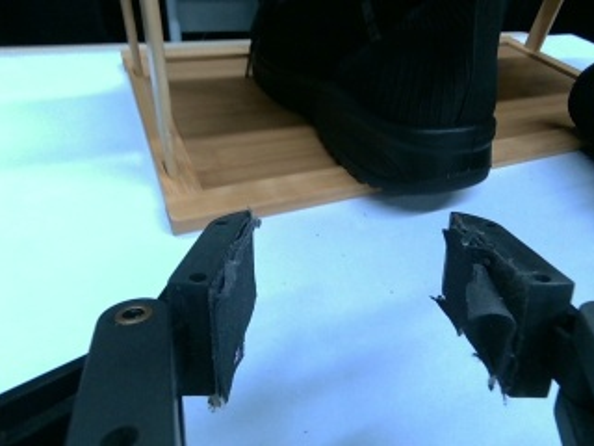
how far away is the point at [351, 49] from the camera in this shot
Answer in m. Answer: Roughly 0.259 metres from the viewpoint.
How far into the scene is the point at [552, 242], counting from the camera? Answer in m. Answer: Depth: 0.225 metres.
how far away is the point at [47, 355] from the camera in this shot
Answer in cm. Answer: The camera is 15.1 centimetres from the point at [47, 355].
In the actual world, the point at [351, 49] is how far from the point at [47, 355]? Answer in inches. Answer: Estimated: 9.2 inches.
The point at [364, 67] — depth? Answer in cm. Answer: 22.2 centimetres from the camera.
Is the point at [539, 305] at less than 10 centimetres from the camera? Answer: yes
